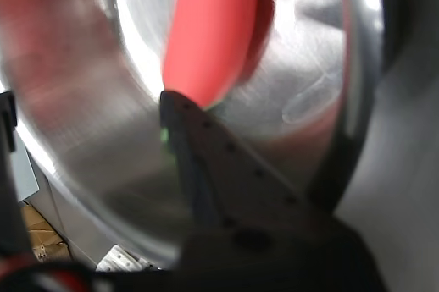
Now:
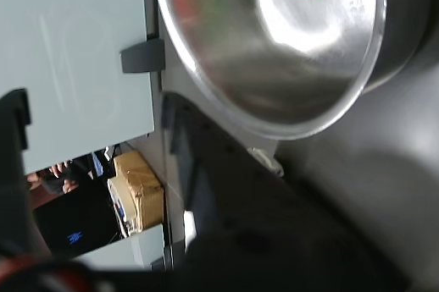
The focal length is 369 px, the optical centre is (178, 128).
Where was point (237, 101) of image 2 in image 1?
[113, 211]
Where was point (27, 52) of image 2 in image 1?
out of view
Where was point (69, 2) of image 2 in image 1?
out of view
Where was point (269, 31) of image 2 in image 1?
[147, 85]
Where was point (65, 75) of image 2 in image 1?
out of view
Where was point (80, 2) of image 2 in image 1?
out of view
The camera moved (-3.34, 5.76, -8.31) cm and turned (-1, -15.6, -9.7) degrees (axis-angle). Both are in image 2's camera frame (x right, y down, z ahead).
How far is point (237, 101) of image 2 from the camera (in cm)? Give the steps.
In image 1: (113, 211)
Lens distortion: small
Without the rotation = (113, 211) rotated by (1, 15.6, 9.7) degrees = (202, 200)
Parallax in y = 200 - 101 = 99 px
Pixels from centre = 200 - 128 = 72 px
Depth = (focal length * move down - pixels from centre * move ahead) / parallax = (369 * 5.76 - 72 * (-8.31)) / 99 = (2125.44 - (-598.32)) / 99 = 2723.76 / 99 = 27.5 cm
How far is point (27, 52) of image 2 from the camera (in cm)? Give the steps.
In image 1: out of view, so can't triangulate
Depth: about 46.6 cm
